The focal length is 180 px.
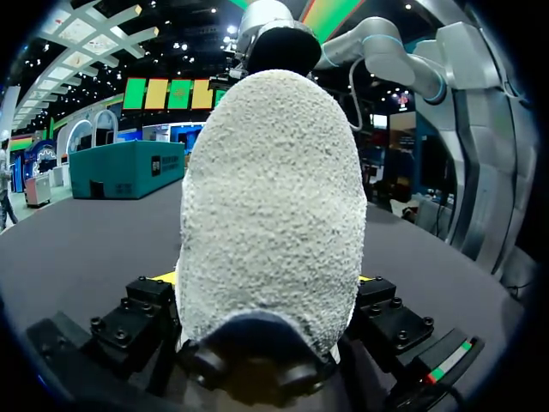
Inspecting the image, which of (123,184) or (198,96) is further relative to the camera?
(198,96)

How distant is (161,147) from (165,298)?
51.7cm

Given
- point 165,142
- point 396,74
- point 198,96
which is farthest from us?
point 198,96

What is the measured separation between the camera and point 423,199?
2.673 ft

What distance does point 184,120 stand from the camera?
172.20 inches

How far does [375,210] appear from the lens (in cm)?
38.9

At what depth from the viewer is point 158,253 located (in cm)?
16.9

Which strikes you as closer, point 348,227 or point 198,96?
point 348,227

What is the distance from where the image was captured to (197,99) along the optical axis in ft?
14.164

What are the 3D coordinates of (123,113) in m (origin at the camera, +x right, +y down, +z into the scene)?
(-4.110, -2.599, 3.489)

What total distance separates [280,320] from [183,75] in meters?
5.923

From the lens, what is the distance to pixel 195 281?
0.051 metres

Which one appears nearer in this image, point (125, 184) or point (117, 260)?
point (117, 260)

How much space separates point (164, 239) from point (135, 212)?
14.5cm

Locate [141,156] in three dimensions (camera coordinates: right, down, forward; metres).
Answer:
(-0.302, -0.115, 0.351)

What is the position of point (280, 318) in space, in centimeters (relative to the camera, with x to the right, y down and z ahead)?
(0.4, 3.4, 4.7)

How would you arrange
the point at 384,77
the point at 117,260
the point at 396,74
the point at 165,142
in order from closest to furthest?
1. the point at 117,260
2. the point at 396,74
3. the point at 384,77
4. the point at 165,142

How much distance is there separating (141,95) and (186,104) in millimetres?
1491

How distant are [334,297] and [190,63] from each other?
6.107 m

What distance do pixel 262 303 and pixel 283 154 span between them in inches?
1.77

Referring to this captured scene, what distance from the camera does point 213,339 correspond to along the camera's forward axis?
46mm

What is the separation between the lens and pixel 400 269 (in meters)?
0.155

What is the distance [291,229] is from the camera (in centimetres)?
5.1
